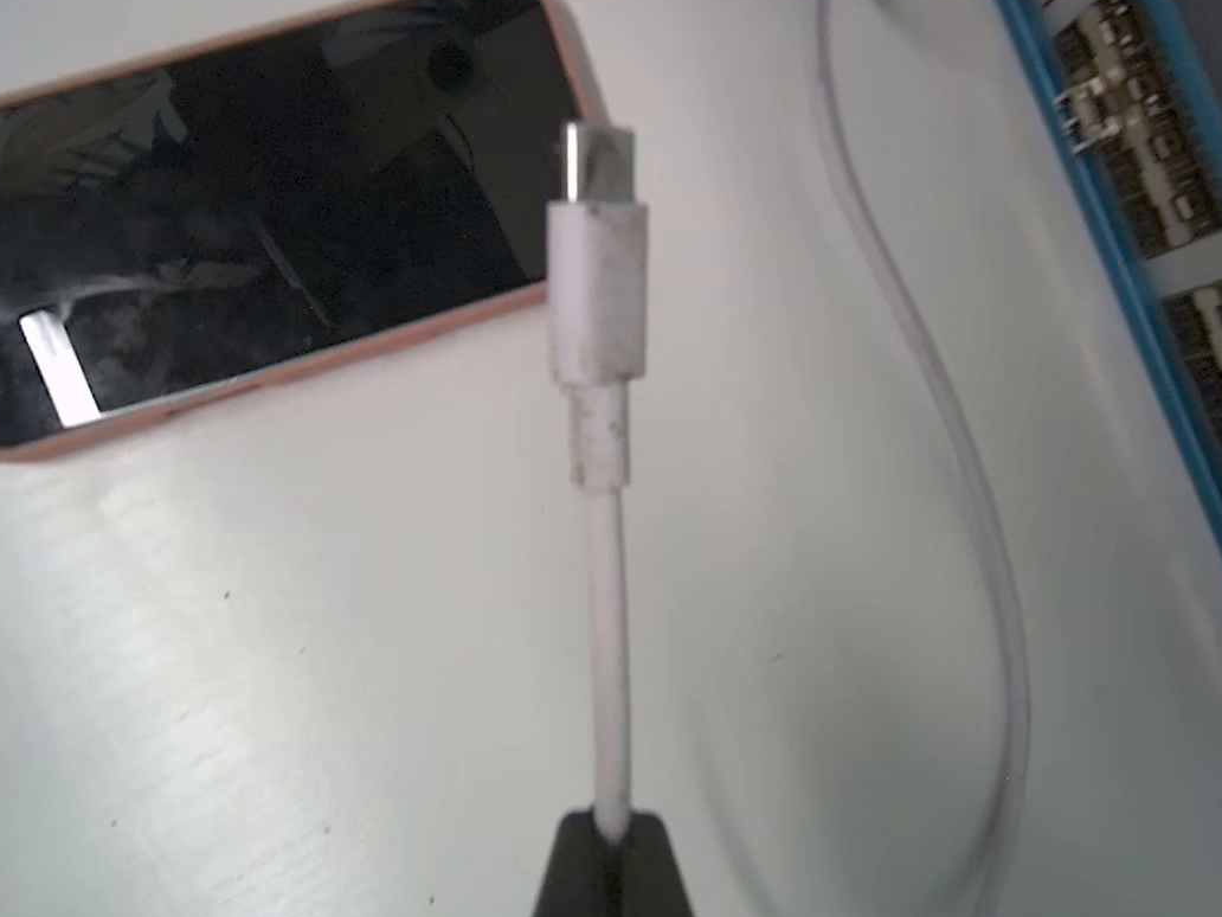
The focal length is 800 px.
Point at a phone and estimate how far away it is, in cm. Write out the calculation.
Position in the image: (194, 224)
Edge pixels: (210, 43), (300, 375)
Apparent size = √((300 - 210)² + (375 - 43)²) = 344 px
Actual size ≈ 7.4 cm
Depth = focal length × actual size / apparent size = 800 × 7.4 / 344 = 17.2 cm
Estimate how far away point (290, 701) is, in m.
0.176
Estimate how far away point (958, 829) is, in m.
0.189
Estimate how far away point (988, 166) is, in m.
0.209
